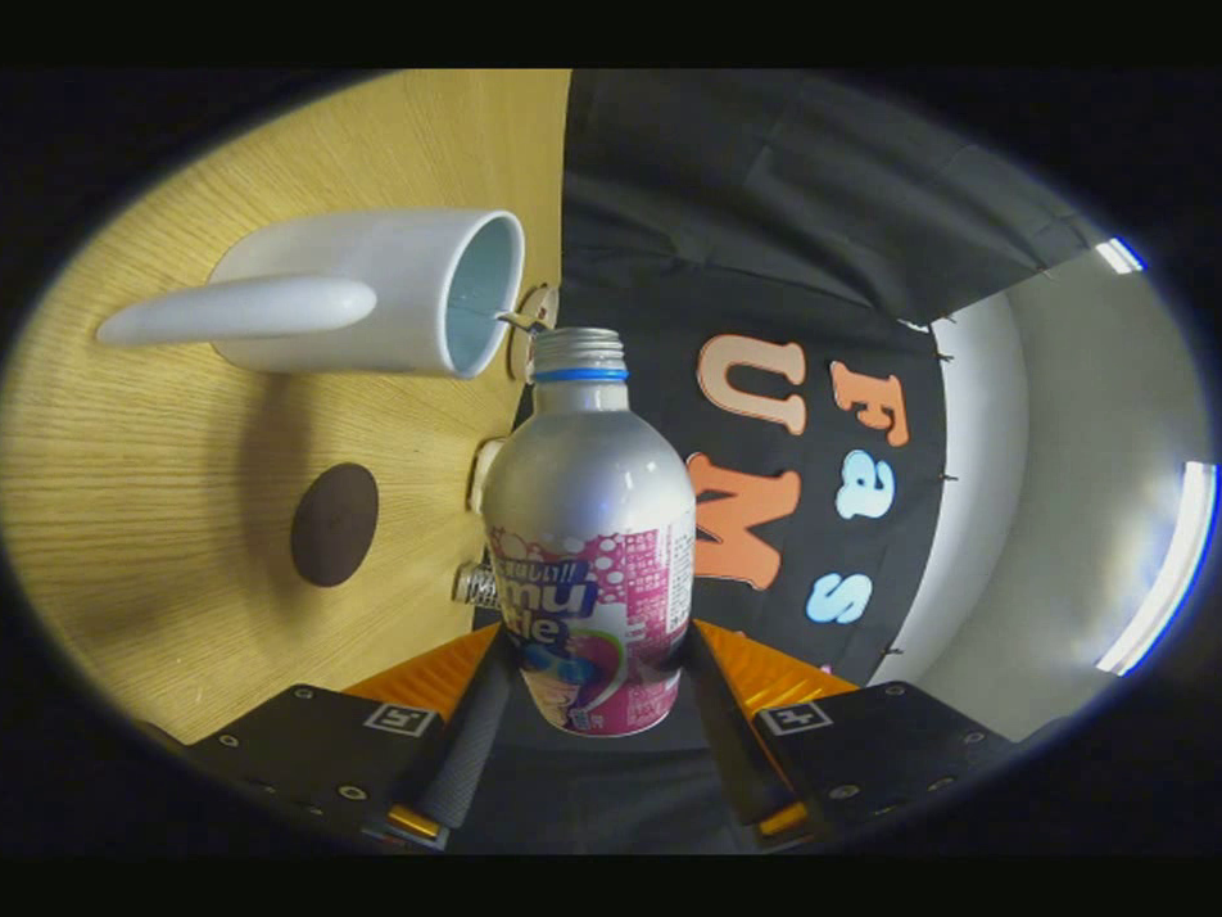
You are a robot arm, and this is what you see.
**Question:** open gripper how much for the bottle?
**Answer:** 5.8 cm

**Question:** How far away does the bottle sit from the point where this was shot?
**Answer:** 10.2 cm

**Question:** Give me the depth of the dark round coaster.
**Answer:** 26.0 cm

